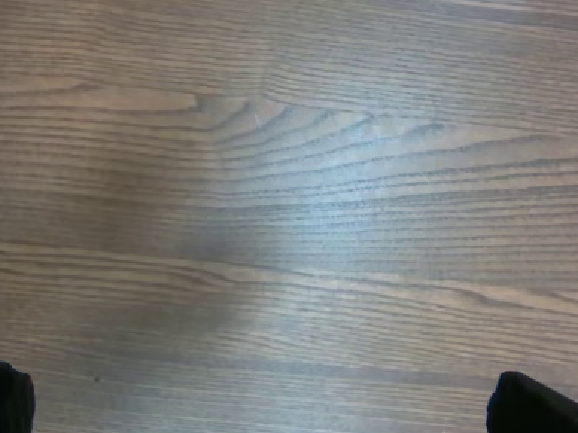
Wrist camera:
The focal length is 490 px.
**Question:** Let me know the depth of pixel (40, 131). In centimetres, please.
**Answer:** approx. 34.2 centimetres

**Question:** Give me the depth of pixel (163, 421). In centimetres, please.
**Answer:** approx. 35.7 centimetres

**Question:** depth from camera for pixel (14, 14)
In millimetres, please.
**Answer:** approx. 338 millimetres

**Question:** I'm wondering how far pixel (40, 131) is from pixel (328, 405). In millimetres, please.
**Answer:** approx. 297 millimetres

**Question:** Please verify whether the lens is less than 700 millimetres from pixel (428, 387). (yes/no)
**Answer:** yes

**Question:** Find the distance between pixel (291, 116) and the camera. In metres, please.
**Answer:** approx. 0.363 metres

